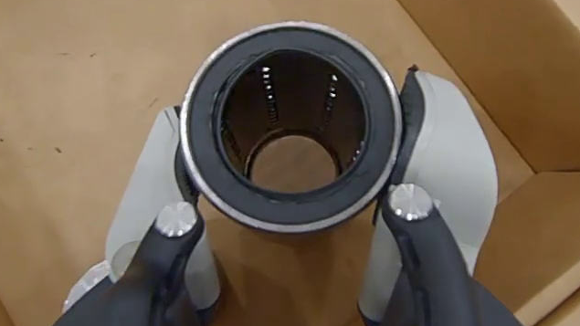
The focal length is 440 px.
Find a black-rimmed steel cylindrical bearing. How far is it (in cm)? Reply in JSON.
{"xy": [284, 79], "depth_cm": 12.2}
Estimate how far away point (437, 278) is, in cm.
7.4
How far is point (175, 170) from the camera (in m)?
0.103
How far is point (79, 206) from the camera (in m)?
0.171
